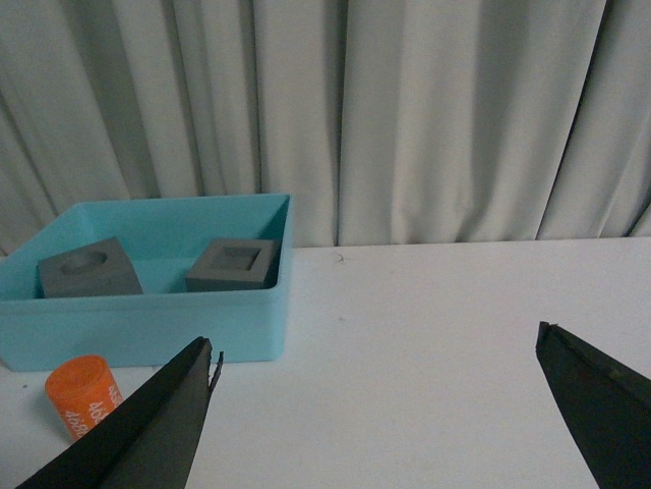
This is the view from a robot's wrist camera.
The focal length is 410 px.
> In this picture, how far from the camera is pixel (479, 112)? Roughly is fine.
54 centimeters
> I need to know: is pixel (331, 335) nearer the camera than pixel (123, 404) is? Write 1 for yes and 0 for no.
0
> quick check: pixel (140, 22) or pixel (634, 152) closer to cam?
pixel (140, 22)
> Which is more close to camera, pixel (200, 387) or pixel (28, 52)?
pixel (200, 387)
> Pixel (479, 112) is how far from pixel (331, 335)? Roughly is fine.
35 centimeters
